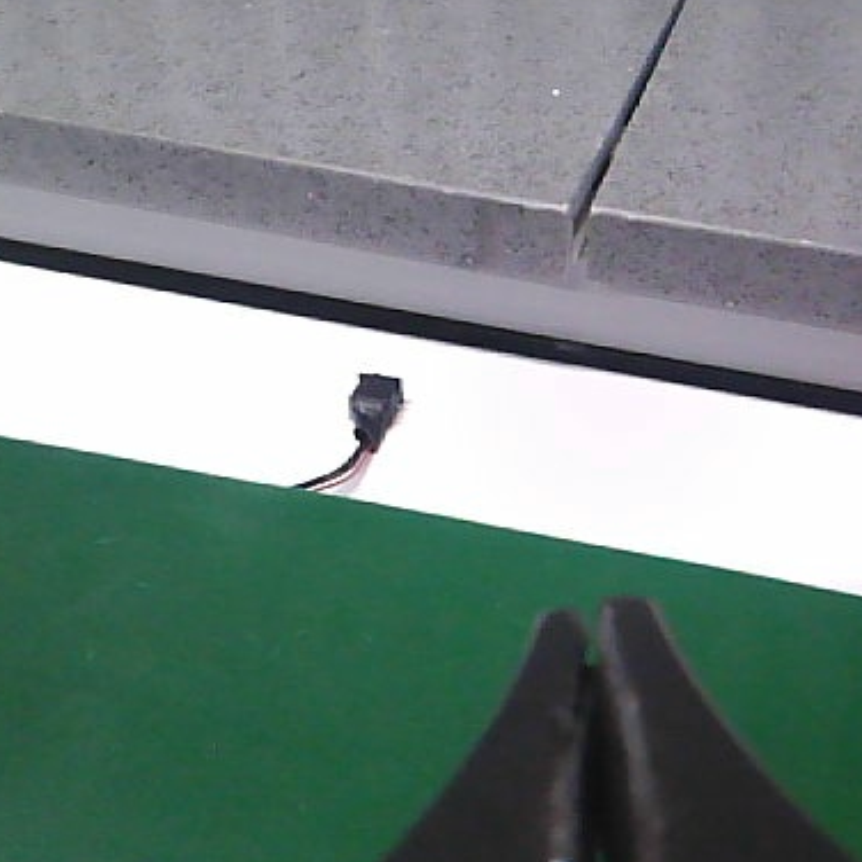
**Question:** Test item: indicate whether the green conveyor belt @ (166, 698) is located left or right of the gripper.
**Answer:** To center on the green conveyor belt @ (166, 698), the arm must translate left.

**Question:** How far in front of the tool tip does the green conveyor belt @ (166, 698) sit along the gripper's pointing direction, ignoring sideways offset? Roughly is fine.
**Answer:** Projected onto the approach axis, the distance from the fingertips to the green conveyor belt @ (166, 698) comes to 18 cm.

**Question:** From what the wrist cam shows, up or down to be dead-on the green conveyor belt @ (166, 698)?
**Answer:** To line up on the green conveyor belt @ (166, 698), the camera view shows the gripper should go down.

